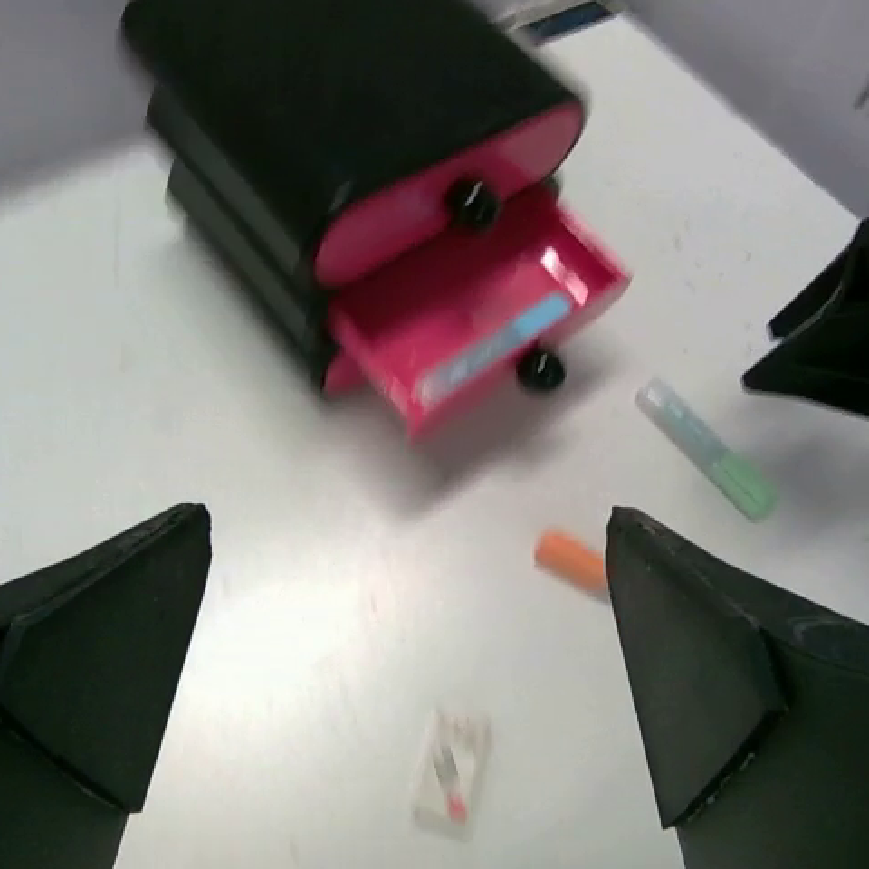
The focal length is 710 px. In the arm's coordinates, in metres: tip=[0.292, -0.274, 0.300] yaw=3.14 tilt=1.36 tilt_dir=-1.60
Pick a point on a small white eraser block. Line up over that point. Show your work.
Small white eraser block: pixel (453, 764)
Where the gripper would land: (350, 702)
Offset right in the picture ≈ 0.059 m
Offset up in the picture ≈ -0.032 m
Picture right, in the arm's axes = (cos(yaw), sin(yaw)) = (cos(3.14), sin(3.14)) = (-1.000, 0.002)
Picture up, in the arm's axes = (-sin(yaw), cos(yaw)) = (-0.002, -1.000)
Move = offset right · picture right + offset up · picture up = 0.059 · (-1.000, 0.002) + (-0.032) · (-0.002, -1.000) = (-0.059, 0.032) m
Goal = tip + move = (0.292, -0.274) + (-0.059, 0.032) = (0.233, -0.242) m
Length of the move = √((-0.059)² + 0.032²) = 0.067 m
Lined up before moving (within 0.02 m)? 0.067 ≥ 0.02, so no
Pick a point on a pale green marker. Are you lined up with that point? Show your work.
Pale green marker: pixel (743, 484)
Where the gripper would land: (350, 702)
Offset right in the picture ≈ 0.261 m
Offset up in the picture ≈ 0.146 m
Picture right, in the arm's axes = (cos(yaw), sin(yaw)) = (cos(3.14), sin(3.14)) = (-1.000, 0.002)
Picture up, in the arm's axes = (-sin(yaw), cos(yaw)) = (-0.002, -1.000)
Move = offset right · picture right + offset up · picture up = 0.261 · (-1.000, 0.002) + 0.146 · (-0.002, -1.000) = (-0.261, -0.145) m
Goal = tip + move = (0.292, -0.274) + (-0.261, -0.145) = (0.031, -0.419) m
Length of the move = √((-0.261)² + (-0.145)²) = 0.299 m
Lined up (within 0.02 m)? 0.299 ≥ 0.02, so no
